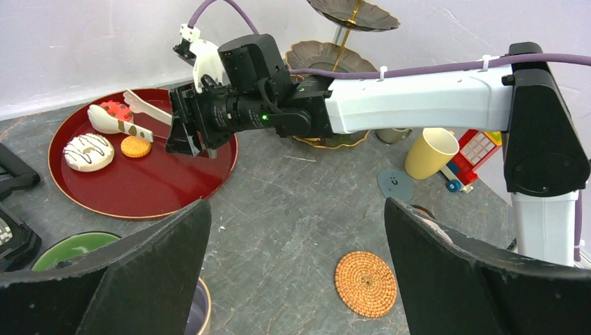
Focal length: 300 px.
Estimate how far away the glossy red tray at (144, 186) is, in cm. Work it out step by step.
Real size: about 28.1 cm
Edges: (57, 132), (212, 192)
Size in pixels = sqrt((212 - 57)^2 + (192 - 132)^2) = 166 px
Depth = focal length * real size / size in pixels = 300 * 28.1 / 166 = 50.8 cm
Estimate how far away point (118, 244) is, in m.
0.091
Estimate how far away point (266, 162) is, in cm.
60.1
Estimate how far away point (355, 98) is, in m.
0.328
